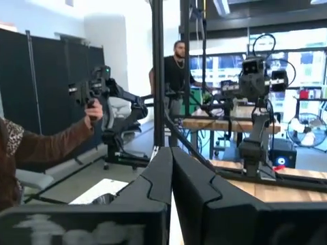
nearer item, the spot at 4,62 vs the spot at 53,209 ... the spot at 53,209
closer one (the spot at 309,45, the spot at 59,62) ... the spot at 59,62
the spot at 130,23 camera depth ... 3.9 metres
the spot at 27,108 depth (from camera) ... 2.3 metres
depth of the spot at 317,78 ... 4.3 metres
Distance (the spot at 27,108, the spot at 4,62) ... 0.5 metres
